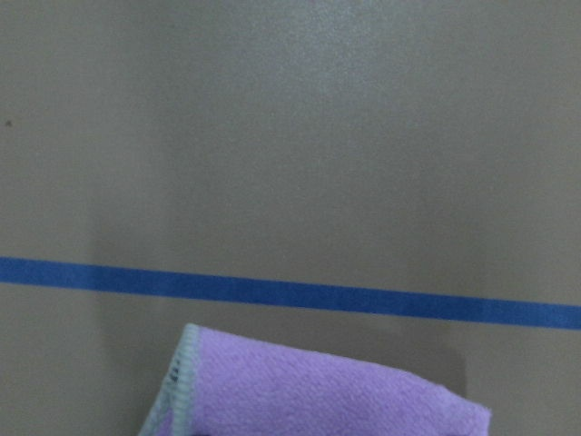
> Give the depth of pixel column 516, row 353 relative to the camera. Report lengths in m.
0.174
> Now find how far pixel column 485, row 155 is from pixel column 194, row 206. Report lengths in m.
0.120
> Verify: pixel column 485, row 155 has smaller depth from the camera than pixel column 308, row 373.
No.
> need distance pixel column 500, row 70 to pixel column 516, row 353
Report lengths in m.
0.117
